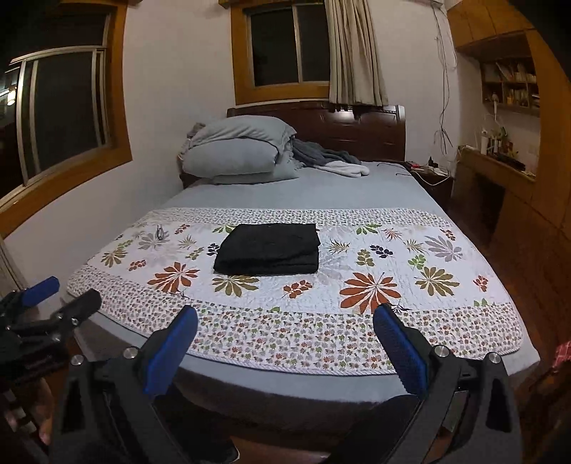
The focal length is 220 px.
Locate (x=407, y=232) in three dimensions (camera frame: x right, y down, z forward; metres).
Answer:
(0.478, -0.040, 0.764)

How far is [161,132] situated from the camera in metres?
1.66

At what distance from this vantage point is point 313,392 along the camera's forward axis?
342 millimetres

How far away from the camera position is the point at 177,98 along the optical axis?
5.556ft

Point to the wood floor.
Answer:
(528, 318)

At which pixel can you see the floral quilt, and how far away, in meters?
(339, 339), 0.432 meters

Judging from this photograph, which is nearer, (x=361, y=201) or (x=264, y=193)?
(x=361, y=201)

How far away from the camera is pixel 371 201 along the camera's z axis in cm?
106.0

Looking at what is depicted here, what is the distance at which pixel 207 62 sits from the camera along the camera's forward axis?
1.64 metres

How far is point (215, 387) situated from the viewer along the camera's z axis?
38.5cm

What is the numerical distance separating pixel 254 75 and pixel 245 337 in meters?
2.47

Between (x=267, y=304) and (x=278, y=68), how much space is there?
2.33 meters

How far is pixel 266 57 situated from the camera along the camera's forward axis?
5.639 ft

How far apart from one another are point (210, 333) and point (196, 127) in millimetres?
2316

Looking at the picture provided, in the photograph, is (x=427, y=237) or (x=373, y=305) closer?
(x=373, y=305)

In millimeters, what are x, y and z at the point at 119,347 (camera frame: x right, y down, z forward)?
(-481, 305, 448)

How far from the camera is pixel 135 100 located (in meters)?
1.23

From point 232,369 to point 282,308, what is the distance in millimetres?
196

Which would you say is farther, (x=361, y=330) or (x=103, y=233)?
(x=103, y=233)
